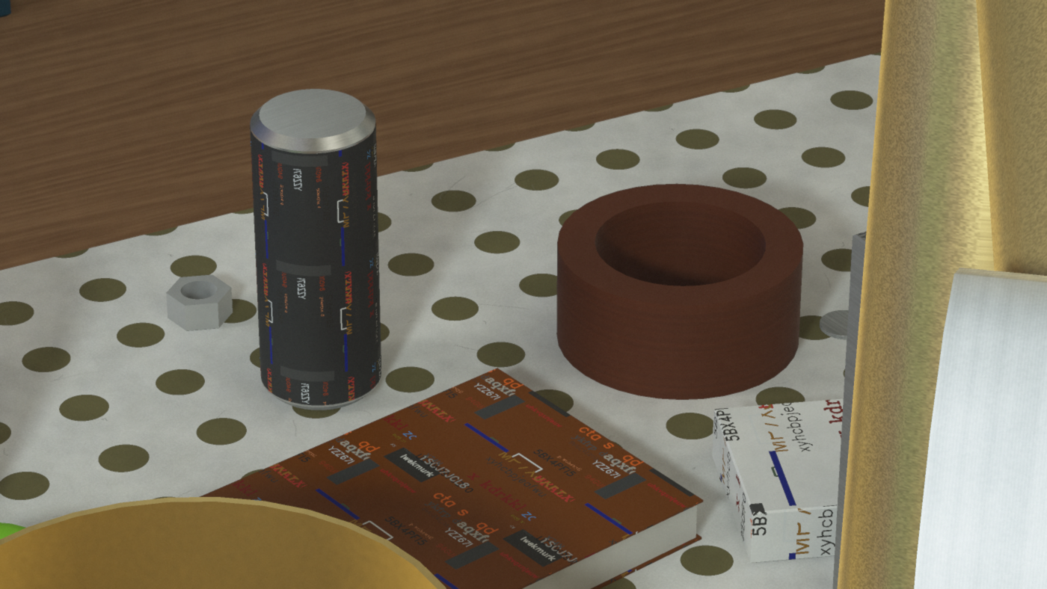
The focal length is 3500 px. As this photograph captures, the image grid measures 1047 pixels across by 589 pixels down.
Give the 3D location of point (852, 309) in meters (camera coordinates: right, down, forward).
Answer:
(0.125, 0.006, 1.333)

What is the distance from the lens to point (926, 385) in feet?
3.173

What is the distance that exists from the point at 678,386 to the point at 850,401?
186mm

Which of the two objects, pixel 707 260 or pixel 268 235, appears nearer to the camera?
pixel 268 235

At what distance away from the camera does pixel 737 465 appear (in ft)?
4.730

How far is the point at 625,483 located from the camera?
1440 mm

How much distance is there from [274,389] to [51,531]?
287mm

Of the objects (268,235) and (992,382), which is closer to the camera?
(992,382)

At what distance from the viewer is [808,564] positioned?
1.424 m

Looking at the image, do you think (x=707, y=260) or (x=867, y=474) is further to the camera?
(x=707, y=260)

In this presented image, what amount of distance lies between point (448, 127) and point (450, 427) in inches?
75.33

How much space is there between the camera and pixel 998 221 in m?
0.741

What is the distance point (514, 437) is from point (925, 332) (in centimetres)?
52.1

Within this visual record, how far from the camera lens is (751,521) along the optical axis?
55.73 inches

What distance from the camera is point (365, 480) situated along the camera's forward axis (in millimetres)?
1442

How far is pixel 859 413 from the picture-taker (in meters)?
0.995

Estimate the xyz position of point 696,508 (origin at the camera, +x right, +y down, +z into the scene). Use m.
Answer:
(0.071, 0.088, 1.432)

